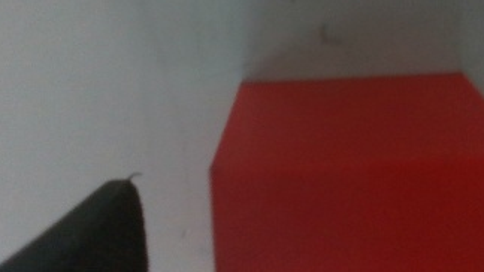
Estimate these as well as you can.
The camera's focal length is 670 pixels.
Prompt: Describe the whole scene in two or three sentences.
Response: A red, box-shaped object sits on a plain pale grey surface and is cut off by the right and bottom edges of the view. A dark, blurry shape, probably a gripper finger, shows at the lower left. The picture is dim and out of focus, with a small faint reddish mark on the surface near the top.

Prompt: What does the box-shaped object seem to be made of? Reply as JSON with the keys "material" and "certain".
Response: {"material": "plastic or painted wood", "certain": false}

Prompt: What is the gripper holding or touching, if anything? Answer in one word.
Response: Nothing

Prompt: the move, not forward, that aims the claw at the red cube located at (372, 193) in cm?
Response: Right: 0.3 cm, then up: 1.1 cm.

